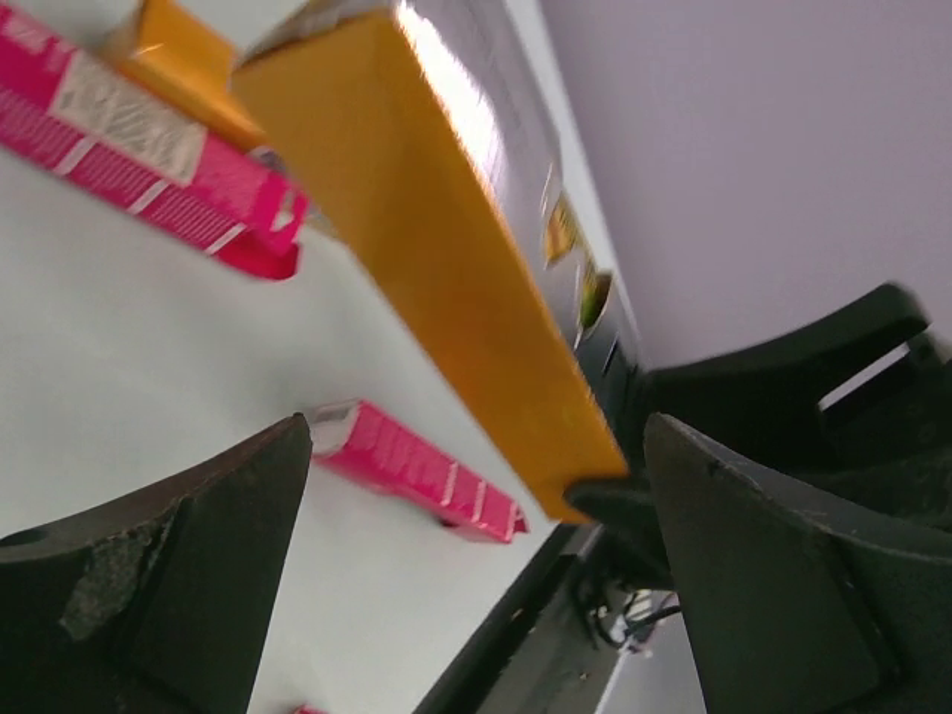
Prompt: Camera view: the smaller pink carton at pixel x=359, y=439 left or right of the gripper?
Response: The smaller pink carton at pixel x=359, y=439? left.

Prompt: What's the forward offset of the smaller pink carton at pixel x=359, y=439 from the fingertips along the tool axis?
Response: 3.3 in forward.

